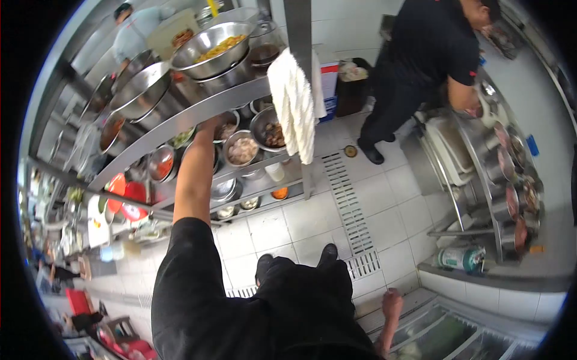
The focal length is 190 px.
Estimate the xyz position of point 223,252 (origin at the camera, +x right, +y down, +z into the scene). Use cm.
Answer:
(-65.2, 55.7, 135.3)

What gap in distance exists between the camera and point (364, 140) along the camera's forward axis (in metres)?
1.42

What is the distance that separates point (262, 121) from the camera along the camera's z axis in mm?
576

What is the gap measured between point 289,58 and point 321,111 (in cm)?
19.2

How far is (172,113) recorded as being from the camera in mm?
287

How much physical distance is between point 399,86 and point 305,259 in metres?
1.29

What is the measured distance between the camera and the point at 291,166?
95.1 cm

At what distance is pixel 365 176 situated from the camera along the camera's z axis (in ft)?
4.84

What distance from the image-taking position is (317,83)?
0.35 m

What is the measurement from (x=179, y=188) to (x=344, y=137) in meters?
1.50

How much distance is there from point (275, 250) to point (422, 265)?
121.3cm

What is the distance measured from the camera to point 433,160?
1.09 meters

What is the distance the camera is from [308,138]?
443mm

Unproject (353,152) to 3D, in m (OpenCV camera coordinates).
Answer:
(0.435, -0.280, 1.546)

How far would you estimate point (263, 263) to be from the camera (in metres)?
1.30

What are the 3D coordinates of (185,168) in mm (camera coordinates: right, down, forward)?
(-236, -32, 319)

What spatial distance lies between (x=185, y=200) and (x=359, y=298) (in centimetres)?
148.0
